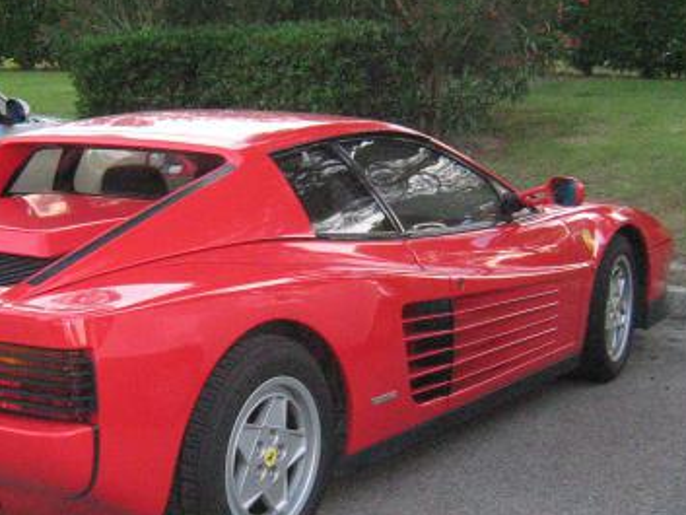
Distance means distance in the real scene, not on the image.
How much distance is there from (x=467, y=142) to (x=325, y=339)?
7512 millimetres

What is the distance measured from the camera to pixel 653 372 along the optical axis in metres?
6.26

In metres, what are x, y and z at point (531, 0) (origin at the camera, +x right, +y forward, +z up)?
(1.51, 10.94, 2.06)

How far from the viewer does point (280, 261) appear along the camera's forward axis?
3.99m

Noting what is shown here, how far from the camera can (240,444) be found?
3.73 meters

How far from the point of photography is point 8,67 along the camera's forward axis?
69.4ft

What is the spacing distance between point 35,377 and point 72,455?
22 centimetres

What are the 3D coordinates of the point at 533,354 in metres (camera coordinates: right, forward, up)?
(0.74, 5.21, -0.38)

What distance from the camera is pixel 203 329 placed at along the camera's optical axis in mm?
3541

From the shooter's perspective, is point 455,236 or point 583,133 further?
point 583,133

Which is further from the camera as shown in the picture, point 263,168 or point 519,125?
point 519,125

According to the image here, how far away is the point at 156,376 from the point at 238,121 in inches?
61.7

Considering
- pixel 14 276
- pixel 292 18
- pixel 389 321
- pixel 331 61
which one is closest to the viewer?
pixel 14 276

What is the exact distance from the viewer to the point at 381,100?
10287 mm

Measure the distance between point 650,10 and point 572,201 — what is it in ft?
31.1

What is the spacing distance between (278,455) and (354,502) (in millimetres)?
672

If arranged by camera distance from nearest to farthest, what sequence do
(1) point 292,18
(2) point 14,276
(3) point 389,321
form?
(2) point 14,276 → (3) point 389,321 → (1) point 292,18

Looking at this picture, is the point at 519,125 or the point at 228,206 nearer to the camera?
the point at 228,206

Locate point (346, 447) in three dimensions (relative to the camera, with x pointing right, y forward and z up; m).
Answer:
(0.01, 4.18, -0.60)

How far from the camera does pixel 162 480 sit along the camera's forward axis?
3.46 meters

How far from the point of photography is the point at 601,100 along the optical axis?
13.1m

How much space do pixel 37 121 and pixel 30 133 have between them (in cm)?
349

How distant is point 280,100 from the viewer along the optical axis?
32.7 ft
